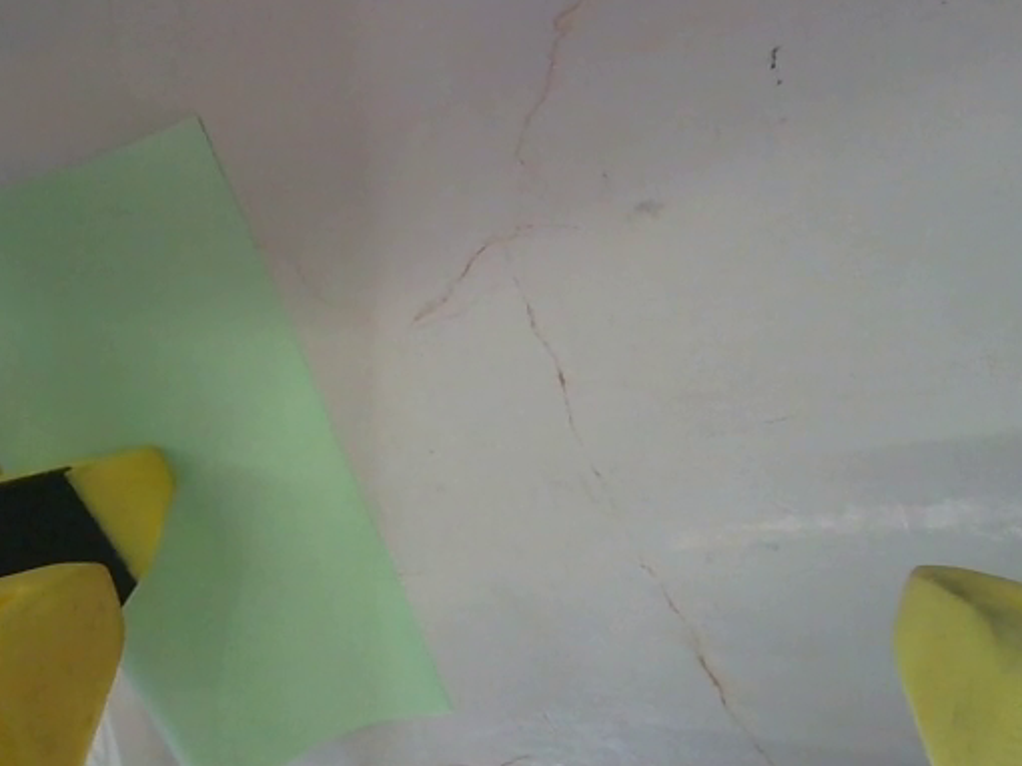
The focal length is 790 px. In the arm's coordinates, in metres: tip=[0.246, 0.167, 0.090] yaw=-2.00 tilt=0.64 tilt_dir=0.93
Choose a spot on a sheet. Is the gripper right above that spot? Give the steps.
Sheet: at (161, 426)
Spot straight below the gripper: (743, 389)
Gap right in the image ≈ -0.182 m
Gap up in the image ≈ -0.055 m
Image right, in the arm's axes = (cos(yaw), sin(yaw)) = (cos(-2.00), sin(-2.00)) = (-0.416, -0.909)
Image up, in the arm's axes = (-sin(yaw), cos(yaw)) = (0.909, -0.416)
Move = gap right * image right + gap up * image up = -0.182 * (-0.416, -0.909) + (-0.055) * (0.909, -0.416) = (0.026, 0.188) m
Goal = tip + move = (0.246, 0.167) + (0.026, 0.188) = (0.272, 0.355) m
Distance to move = sqrt(0.026^2 + 0.188^2) = 0.190 m
Lined up (within 0.02 m)? 0.190 >= 0.02, so no
